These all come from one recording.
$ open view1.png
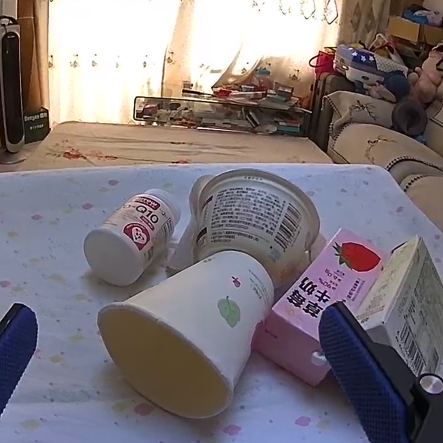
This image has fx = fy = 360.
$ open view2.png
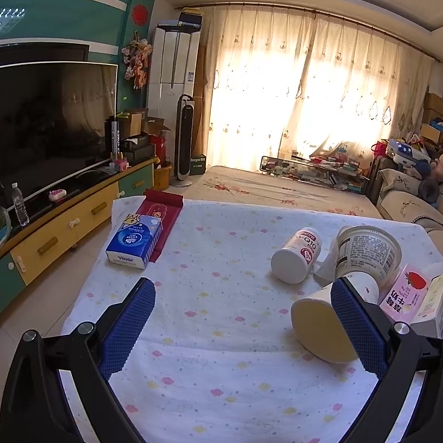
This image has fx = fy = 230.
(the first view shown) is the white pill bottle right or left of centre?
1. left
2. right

1

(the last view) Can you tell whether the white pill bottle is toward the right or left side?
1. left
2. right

2

